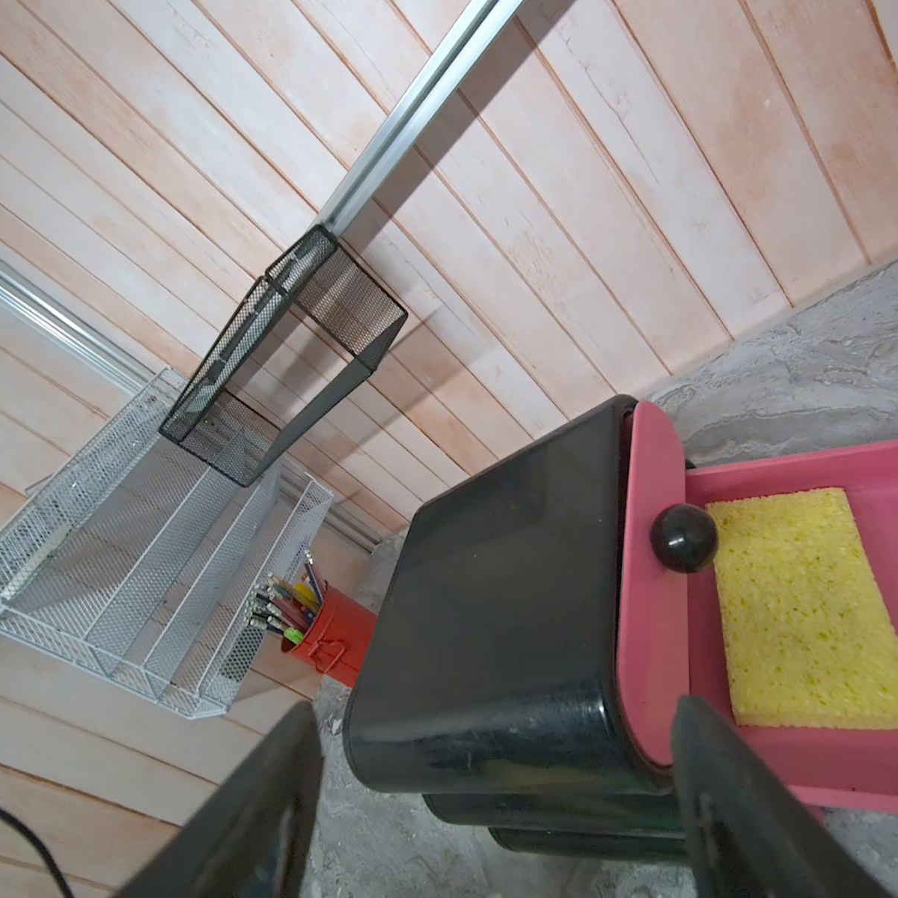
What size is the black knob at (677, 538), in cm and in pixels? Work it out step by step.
Actual size ≈ 3.1 cm
Edge pixels: (650, 538), (718, 538)
Apparent size = 718 - 650 = 68 px
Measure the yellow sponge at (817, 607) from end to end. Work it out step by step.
Actual size ≈ 12.2 cm
Edge pixels: (803, 492), (832, 726)
Apparent size = √((832 - 803)² + (726 - 492)²) = 236 px
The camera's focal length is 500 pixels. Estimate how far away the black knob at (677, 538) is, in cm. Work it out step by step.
Depth = focal length · actual size / apparent size = 500 · 3.1 / 68 = 22.8 cm
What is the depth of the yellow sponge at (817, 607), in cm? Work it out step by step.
Depth = focal length · actual size / apparent size = 500 · 12.2 / 236 = 25.8 cm
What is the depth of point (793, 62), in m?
0.413
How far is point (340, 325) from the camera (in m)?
0.682
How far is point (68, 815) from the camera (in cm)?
57.2
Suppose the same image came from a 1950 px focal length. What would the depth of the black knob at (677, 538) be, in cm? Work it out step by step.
Depth = focal length · actual size / apparent size = 1950 · 3.1 / 68 = 88.9 cm
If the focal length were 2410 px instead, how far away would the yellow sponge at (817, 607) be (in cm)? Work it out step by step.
Depth = focal length · actual size / apparent size = 2410 · 12.2 / 236 = 124.6 cm
